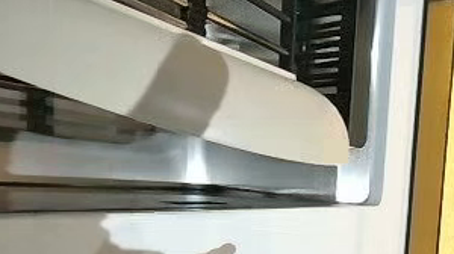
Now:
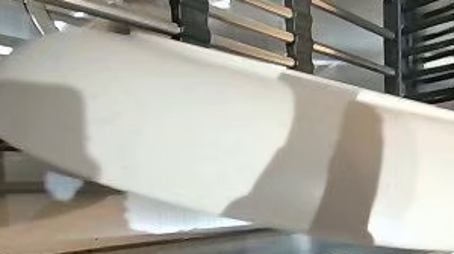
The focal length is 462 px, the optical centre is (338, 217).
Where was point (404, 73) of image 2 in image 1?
[297, 55]
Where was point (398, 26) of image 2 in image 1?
[294, 12]
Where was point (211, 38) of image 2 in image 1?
out of view
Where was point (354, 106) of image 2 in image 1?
[188, 48]
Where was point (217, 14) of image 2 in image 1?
out of view
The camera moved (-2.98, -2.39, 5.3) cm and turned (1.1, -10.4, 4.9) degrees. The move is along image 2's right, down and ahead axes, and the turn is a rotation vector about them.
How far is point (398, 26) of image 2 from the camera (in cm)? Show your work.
In image 1: (294, 12)
Lens distortion: small
Corrected for the turn = (294, 12) rotated by (-1.1, 10.4, -4.9) degrees = (361, 24)
Shift in x = 361 − 398 = -37 px
Pixels from centre = 361 − 338 = 23 px
Depth = (focal length × move right − pixels from centre × move ahead) ÷ shift = (462 × (-2.98) − 23 × 5.3) ÷ (-37) = (-1376.76 − 121.9) ÷ (-37) = -1498.66 ÷ (-37) = 40.5 cm
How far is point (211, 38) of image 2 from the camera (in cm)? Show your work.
In image 1: out of view, so can't triangulate
Estimated depth ≈ 27.4 cm
